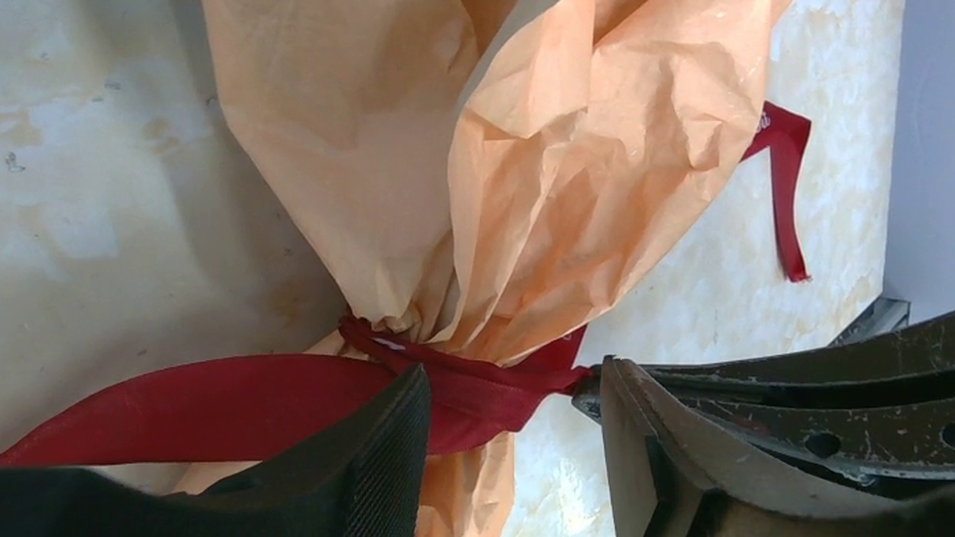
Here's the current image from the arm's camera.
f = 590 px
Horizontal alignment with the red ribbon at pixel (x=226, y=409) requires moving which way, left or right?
left
